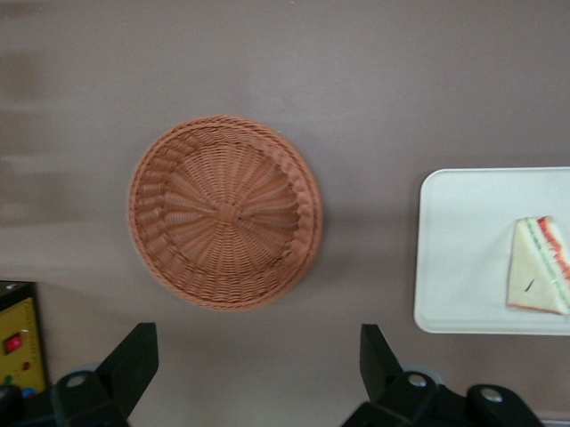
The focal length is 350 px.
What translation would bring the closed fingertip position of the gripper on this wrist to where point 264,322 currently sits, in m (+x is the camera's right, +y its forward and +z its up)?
(-0.028, 0.432, -0.128)

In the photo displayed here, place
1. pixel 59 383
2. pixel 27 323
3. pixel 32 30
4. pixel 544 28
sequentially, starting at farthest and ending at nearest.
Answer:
pixel 27 323 > pixel 32 30 > pixel 544 28 > pixel 59 383

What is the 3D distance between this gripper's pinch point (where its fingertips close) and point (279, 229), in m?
0.385

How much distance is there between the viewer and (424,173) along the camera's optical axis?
0.525 meters

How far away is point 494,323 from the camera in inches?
21.94

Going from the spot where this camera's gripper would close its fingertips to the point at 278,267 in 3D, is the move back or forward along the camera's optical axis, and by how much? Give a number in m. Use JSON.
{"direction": "forward", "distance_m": 0.383}

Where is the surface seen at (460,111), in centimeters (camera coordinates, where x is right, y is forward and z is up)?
(25.4, 50.4, 15.6)

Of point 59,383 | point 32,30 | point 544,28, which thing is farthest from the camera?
point 32,30

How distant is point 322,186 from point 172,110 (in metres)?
0.264

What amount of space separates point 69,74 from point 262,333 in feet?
1.727

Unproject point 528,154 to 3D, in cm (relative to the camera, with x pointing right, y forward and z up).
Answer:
(35.6, 50.7, 9.4)

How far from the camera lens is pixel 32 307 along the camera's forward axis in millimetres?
611

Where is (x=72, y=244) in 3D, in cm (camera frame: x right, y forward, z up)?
(-37.5, 59.9, -4.5)

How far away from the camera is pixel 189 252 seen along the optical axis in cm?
56.8

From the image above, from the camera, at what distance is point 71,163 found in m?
0.571

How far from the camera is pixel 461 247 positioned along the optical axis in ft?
1.768

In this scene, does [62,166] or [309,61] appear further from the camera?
[62,166]

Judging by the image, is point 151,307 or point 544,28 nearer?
point 544,28

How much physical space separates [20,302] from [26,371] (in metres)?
0.124

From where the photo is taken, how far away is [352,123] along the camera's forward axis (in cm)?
52.0

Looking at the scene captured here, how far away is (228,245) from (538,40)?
53.6cm

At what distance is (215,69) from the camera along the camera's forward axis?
52.3cm

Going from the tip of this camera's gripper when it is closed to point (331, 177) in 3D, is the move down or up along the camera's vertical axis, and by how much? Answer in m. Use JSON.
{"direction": "up", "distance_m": 0.116}

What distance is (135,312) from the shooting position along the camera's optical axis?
2.015 ft

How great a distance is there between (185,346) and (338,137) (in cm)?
45.0

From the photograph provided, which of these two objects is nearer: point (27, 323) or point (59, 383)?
point (59, 383)

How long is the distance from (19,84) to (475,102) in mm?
708
